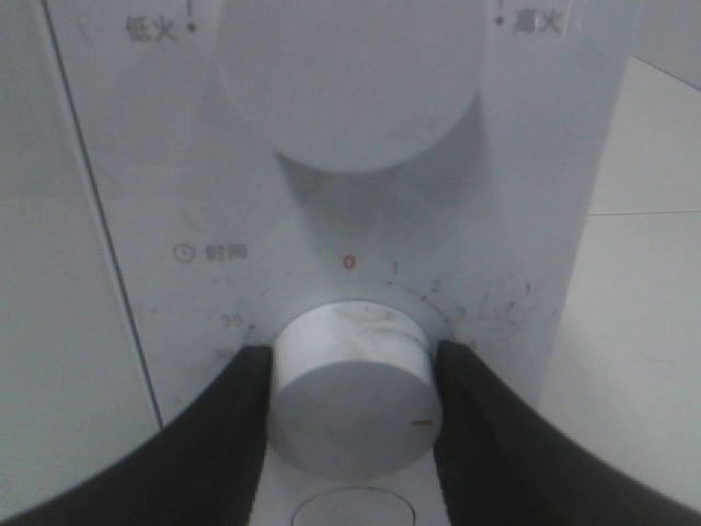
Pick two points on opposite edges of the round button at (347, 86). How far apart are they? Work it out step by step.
Physical size ≈ 3.5 cm
Endpoints: (225, 86), (478, 86)
Apparent size = 478 − 225 = 253 px
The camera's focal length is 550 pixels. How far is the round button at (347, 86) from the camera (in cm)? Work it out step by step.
Distance = focal length × physical size ÷ apparent size = 550 × 3.5 ÷ 253 = 7.6 cm
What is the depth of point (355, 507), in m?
0.152
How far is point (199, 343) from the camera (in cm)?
11.9
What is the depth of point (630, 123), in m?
0.562
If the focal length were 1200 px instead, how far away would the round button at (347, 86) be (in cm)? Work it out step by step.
Distance = focal length × physical size ÷ apparent size = 1200 × 3.5 ÷ 253 = 16.6 cm
